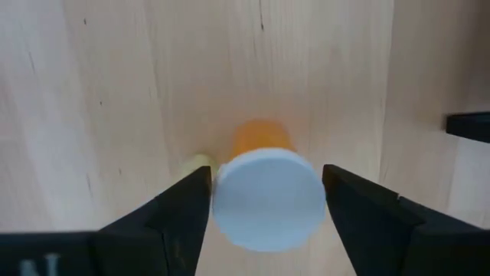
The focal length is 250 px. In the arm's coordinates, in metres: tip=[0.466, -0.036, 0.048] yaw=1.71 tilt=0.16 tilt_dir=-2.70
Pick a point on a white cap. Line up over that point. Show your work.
White cap: at (269, 199)
Spot straight below the gripper: (268, 177)
Error right in the picture: about 0.000 m
Error up in the picture: about -0.001 m
Picture right, in the arm's axes = (cos(yaw), sin(yaw)) = (cos(1.71), sin(1.71)) = (-0.139, 0.990)
Picture up, in the arm's axes = (-sin(yaw), cos(yaw)) = (-0.990, -0.139)
Move = error right * picture right + error up * picture up = 0.000 * (-0.139, 0.990) + (-0.001) * (-0.990, -0.139) = (0.001, 0.000) m
Target = tip + move = (0.466, -0.036) + (0.001, 0.000) = (0.467, -0.036) m
Length of the move = sqrt(0.001^2 + 0.000^2) = 0.001 m
Lined up already (within 0.02 m)? 0.001 < 0.02, so yes
